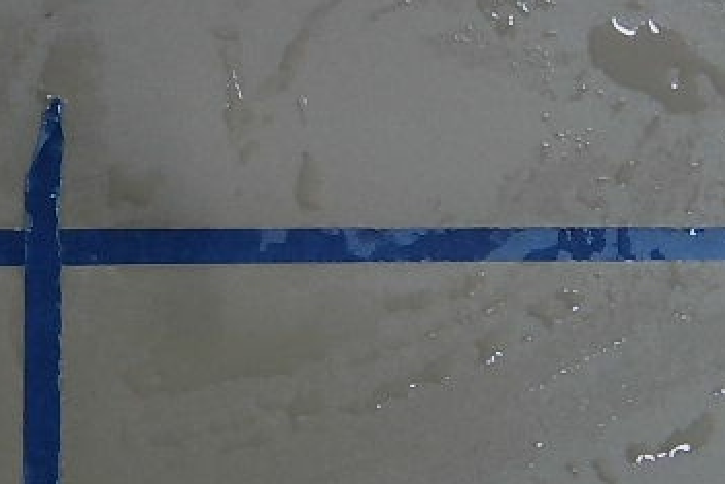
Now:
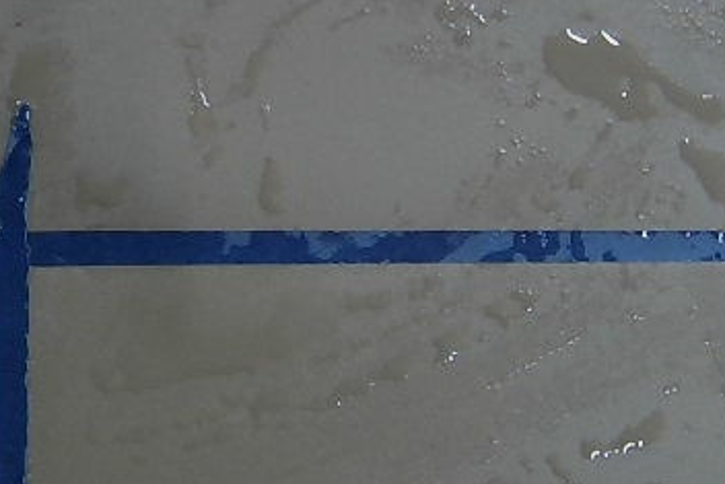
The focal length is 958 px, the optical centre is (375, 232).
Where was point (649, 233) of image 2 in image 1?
[698, 230]
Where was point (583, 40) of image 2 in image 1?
[630, 30]
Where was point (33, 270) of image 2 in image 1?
[66, 269]
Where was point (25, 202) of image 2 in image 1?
[57, 199]
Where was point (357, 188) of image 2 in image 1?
[397, 184]
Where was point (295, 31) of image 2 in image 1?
[333, 22]
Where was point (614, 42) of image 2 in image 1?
[662, 32]
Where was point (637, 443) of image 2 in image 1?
[685, 447]
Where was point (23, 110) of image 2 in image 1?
[54, 103]
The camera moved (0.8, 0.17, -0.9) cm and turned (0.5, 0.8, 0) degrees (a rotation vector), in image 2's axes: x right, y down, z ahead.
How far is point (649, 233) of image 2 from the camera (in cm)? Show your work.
Same point in image 1: (698, 230)
Lens distortion: small
With the camera's turn undone = (698, 230) rotated by (-0.5, -0.8, 0) degrees = (683, 238)
Parallax in x = 683 - 649 = 34 px
Pixels from centre = 683 - 375 = 308 px
Depth = (focal length × move right - pixels from centre × move ahead) / parallax = (958 × 0.8 - 308 × (-0.9)) / 34 = (766.4 - (-277.2)) / 34 = 1043.6 / 34 = 30.7 cm
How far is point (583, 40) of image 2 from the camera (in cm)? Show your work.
Same point in image 1: (630, 30)
Lens distortion: small
With the camera's turn undone = (630, 30) rotated by (-0.5, -0.8, 0) degrees = (615, 39)
Parallax in x = 615 - 583 = 32 px
Pixels from centre = 615 - 375 = 240 px
Depth = (focal length × move right - pixels from centre × move ahead) / parallax = (958 × 0.8 - 240 × (-0.9)) / 32 = (766.4 - (-216)) / 32 = 982.4 / 32 = 30.7 cm
